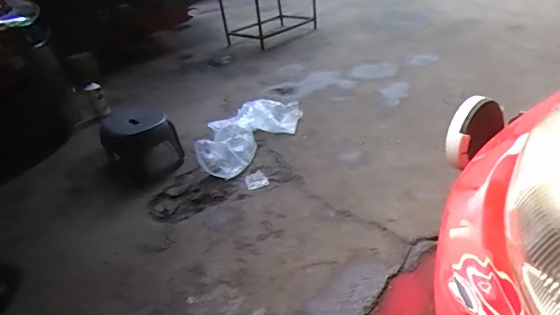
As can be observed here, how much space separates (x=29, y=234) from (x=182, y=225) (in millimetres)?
448

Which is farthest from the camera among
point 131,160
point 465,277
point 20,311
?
point 131,160

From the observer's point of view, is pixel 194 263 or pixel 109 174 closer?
pixel 194 263

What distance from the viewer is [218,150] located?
165.9 cm

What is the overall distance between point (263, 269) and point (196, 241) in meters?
0.249

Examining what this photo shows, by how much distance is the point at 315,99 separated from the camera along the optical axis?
2243mm

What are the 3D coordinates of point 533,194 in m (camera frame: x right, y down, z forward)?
(0.289, 0.042, 0.460)

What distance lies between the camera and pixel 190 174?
163.3cm

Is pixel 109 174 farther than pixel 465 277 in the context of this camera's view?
Yes

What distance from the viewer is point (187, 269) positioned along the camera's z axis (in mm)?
1180

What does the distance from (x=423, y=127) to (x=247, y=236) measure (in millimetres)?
1481

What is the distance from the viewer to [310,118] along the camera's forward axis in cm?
199.9

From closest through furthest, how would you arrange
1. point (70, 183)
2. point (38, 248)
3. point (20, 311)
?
point (20, 311) < point (38, 248) < point (70, 183)

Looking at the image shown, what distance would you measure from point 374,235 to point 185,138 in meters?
1.112

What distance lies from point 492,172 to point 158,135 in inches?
50.39

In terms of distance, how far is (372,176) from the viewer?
1501mm

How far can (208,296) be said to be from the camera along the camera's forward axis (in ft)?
3.596

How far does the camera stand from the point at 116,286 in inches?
44.07

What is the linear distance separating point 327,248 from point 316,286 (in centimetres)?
14.9

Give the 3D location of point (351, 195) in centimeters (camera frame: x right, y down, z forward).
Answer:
(24.4, 12.9, 138.7)

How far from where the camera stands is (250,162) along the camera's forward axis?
1.694 meters

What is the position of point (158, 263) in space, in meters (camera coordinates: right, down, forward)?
(-0.353, 0.309, 1.192)

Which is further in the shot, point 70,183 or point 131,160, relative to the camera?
point 131,160
